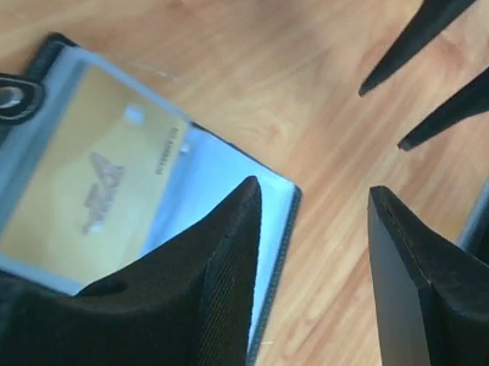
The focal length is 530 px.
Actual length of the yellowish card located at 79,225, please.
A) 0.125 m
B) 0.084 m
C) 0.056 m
B) 0.084 m
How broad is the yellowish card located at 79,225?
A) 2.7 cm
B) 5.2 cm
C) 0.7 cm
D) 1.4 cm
B) 5.2 cm
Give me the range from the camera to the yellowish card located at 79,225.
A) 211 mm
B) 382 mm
A) 211 mm
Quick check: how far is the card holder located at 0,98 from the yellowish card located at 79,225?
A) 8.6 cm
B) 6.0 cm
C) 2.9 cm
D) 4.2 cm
B) 6.0 cm
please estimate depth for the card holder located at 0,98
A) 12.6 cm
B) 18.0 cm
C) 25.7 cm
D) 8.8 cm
B) 18.0 cm
